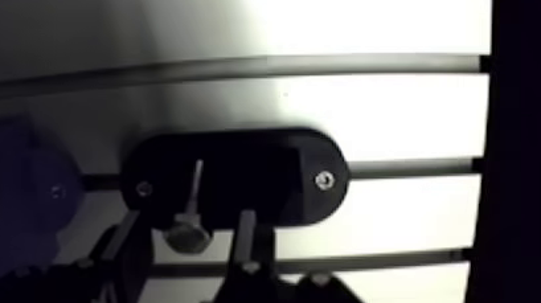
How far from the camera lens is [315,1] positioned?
20.9 centimetres

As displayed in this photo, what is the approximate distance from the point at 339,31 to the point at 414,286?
0.451ft

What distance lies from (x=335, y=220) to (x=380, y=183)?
2.8 centimetres

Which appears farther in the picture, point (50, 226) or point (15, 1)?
point (50, 226)

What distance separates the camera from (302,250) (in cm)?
24.6

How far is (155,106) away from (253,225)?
0.301 feet

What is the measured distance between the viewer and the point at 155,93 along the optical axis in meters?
0.222

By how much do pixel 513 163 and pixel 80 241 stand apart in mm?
1285

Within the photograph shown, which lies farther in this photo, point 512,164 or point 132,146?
point 512,164

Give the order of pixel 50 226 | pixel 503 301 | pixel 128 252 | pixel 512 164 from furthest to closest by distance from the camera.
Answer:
pixel 503 301
pixel 512 164
pixel 50 226
pixel 128 252

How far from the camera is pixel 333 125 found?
227 millimetres

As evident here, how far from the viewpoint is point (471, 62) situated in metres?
0.225

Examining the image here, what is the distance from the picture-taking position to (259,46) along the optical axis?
0.706 ft

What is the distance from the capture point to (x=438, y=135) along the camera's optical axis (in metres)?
0.227

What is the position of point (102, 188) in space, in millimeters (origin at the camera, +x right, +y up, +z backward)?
(-82, -18, -240)

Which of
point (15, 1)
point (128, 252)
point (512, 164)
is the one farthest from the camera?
point (512, 164)

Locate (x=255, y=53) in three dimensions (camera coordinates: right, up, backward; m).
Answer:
(-0.006, 0.042, -0.216)

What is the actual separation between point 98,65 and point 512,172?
51.40 inches

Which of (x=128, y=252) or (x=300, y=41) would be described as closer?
(x=128, y=252)

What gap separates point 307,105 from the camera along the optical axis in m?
0.224

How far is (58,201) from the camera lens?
0.228 meters

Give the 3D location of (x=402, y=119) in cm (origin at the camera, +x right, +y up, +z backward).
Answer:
(6.0, 1.5, -22.6)

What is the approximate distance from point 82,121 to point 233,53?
0.077m
